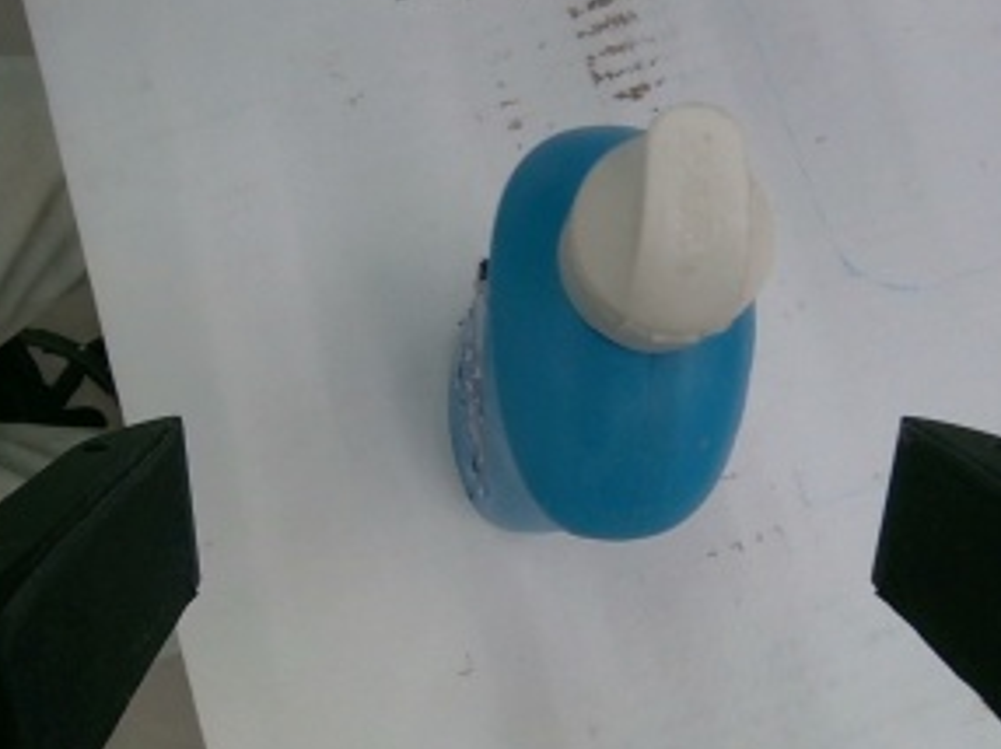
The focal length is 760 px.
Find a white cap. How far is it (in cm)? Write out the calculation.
Location: (670, 236)
Edge pixels: (560, 272), (763, 197)
Size in the image = √((763 - 560)² + (272 - 197)²) = 216 px
Physical size ≈ 3.3 cm
Distance = focal length × physical size / size in the image = 760 × 3.3 / 216 = 11.6 cm
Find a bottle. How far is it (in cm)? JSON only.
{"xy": [607, 327], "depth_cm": 12.4}
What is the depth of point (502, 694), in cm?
29.0
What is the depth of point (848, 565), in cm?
30.6
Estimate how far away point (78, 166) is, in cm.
31.1
